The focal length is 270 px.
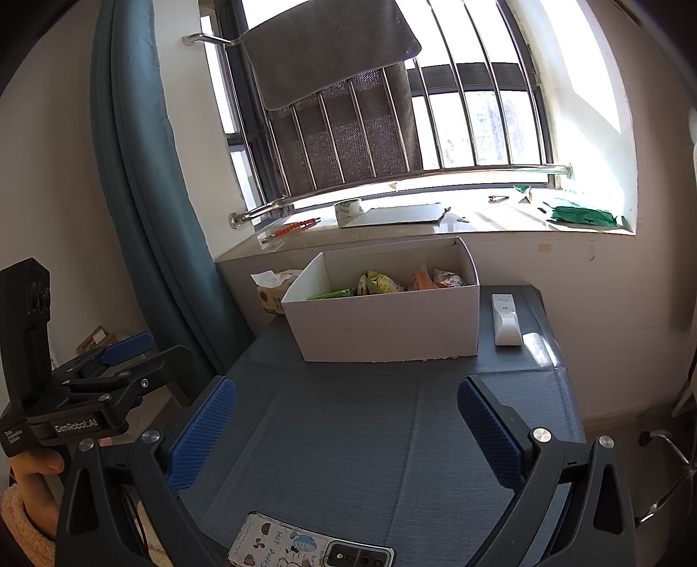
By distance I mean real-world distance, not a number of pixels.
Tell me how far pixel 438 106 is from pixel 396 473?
3.278 ft

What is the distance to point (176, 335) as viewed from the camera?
0.755 m

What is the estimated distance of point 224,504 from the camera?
232mm

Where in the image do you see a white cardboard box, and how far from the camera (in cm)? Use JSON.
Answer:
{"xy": [392, 323], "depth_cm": 36.5}

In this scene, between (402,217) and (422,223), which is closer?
(422,223)

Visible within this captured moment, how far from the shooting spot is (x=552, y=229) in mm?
416

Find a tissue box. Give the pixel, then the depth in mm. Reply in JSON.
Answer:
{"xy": [272, 292], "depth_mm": 584}

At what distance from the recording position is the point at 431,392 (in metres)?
0.330

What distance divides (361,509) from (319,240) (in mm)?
593

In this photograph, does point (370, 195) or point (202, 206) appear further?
point (370, 195)

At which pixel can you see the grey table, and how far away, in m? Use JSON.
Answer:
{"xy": [370, 436], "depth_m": 0.296}

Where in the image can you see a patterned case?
(304, 545)

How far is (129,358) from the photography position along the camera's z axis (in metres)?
0.183

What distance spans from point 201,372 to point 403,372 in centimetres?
74.2

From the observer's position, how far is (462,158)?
769 mm

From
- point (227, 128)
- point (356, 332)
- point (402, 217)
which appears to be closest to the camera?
point (356, 332)

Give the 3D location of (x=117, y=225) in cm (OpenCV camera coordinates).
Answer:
(-67.9, -22.9, 57.0)

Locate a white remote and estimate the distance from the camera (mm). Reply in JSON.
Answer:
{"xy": [505, 318], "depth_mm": 375}

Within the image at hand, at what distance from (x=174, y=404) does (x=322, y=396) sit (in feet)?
2.982

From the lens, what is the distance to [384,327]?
14.61 inches

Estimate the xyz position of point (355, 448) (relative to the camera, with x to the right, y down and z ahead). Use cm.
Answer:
(1.5, 17.4, 28.5)

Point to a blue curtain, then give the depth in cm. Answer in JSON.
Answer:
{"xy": [143, 174], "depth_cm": 50.7}

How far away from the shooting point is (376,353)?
0.400 meters
